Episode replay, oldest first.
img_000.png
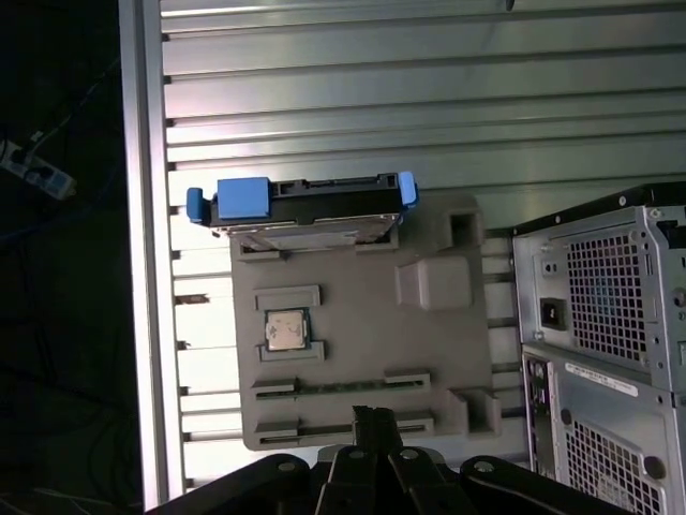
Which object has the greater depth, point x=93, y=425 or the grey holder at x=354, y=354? point x=93, y=425
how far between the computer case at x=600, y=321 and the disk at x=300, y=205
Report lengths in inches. 8.3
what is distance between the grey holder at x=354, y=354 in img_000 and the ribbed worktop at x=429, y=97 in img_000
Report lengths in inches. 9.5
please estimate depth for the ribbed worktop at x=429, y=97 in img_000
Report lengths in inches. 15.1
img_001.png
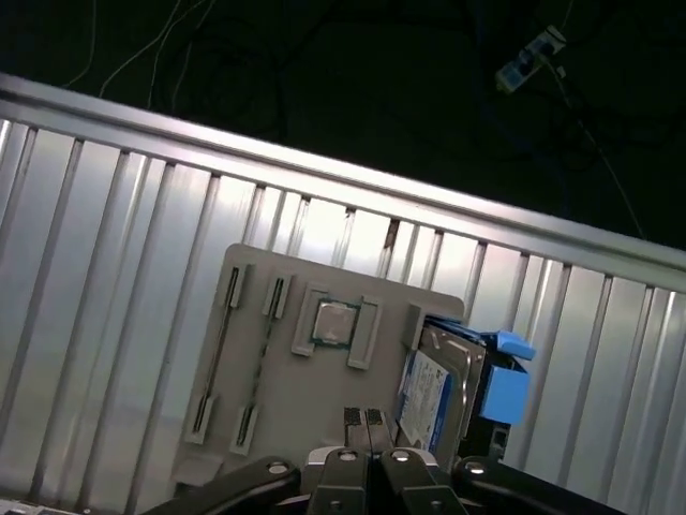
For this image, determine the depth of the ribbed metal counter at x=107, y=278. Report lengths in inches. 14.1
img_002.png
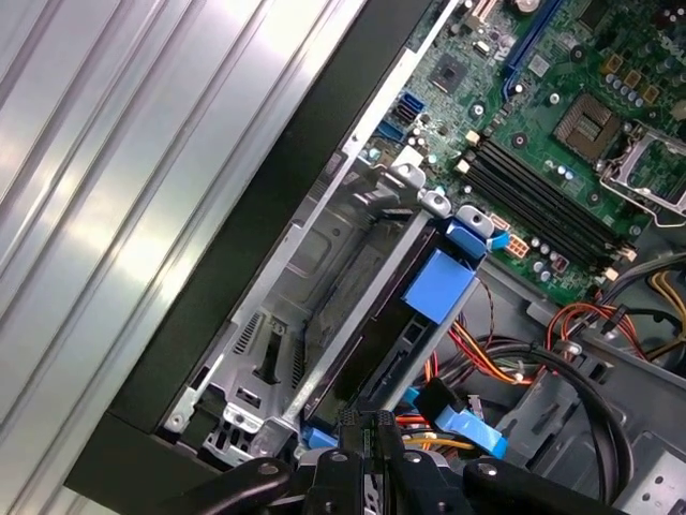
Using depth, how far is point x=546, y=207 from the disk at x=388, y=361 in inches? 8.1
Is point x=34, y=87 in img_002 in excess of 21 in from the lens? No
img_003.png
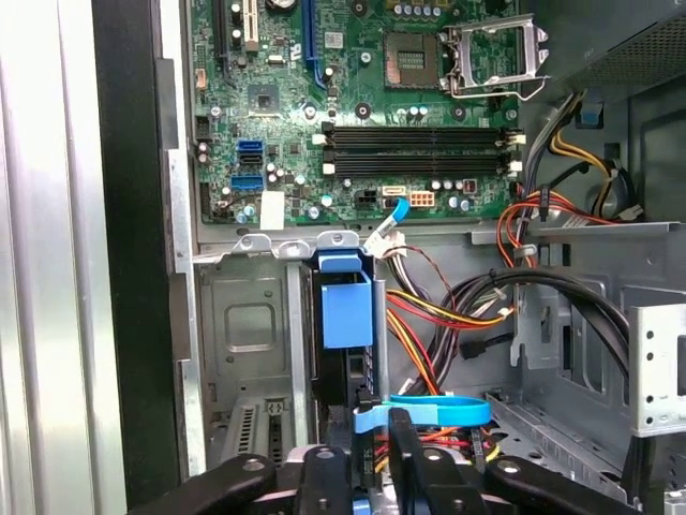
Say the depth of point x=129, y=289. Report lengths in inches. 5.7
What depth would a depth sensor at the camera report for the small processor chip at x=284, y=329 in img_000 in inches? 14.0
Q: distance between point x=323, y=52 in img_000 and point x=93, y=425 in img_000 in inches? 47.6
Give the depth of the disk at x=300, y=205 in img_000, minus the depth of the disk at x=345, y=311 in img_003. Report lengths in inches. 1.9
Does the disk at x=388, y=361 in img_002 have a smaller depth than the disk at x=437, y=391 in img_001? Yes
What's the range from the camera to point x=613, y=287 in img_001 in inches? 14.9
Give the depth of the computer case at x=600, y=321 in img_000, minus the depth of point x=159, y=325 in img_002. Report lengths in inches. 4.8
